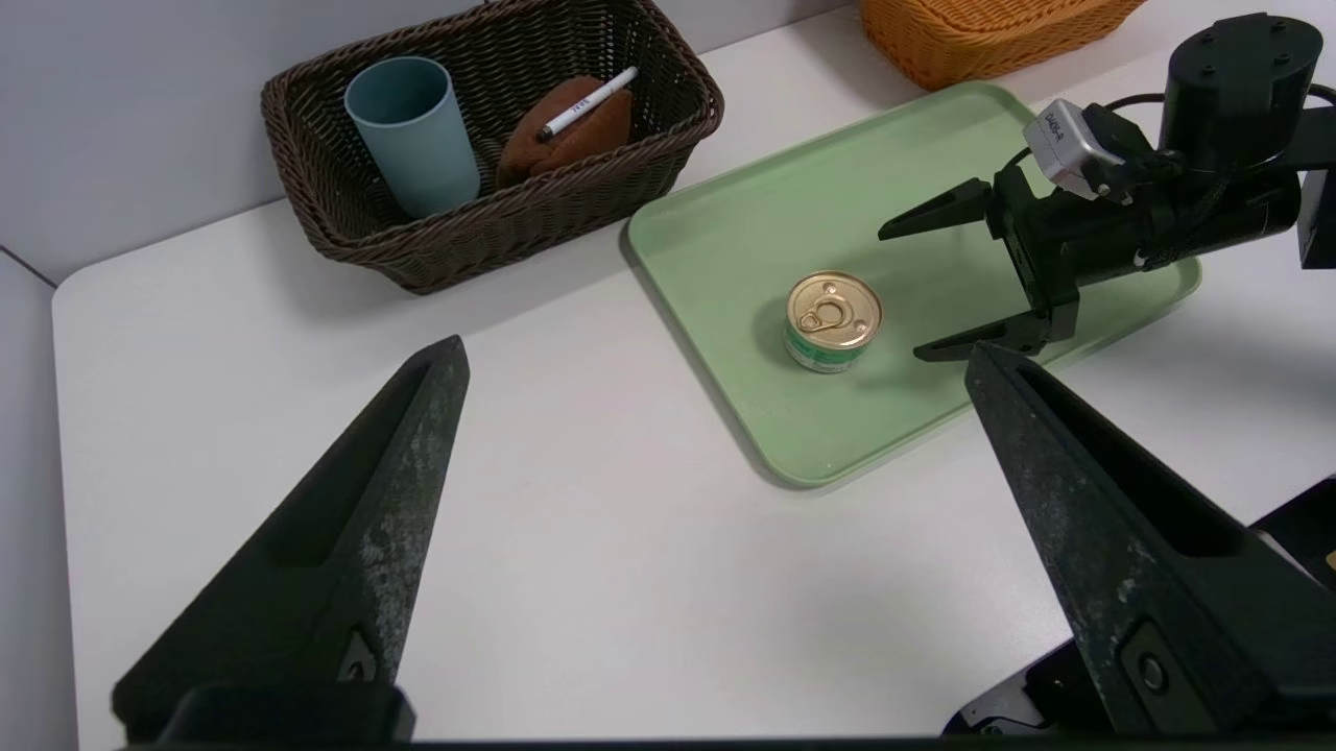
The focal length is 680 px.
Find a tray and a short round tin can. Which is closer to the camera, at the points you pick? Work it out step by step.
Tray: pixel (781, 220), depth: about 54.7 cm
Short round tin can: pixel (832, 326), depth: about 45.6 cm
Depths: 45.6 < 54.7
Closer: short round tin can
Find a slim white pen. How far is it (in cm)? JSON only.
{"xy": [623, 79], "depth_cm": 53.0}
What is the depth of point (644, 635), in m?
0.395
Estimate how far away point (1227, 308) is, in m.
0.497
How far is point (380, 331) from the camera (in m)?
0.507
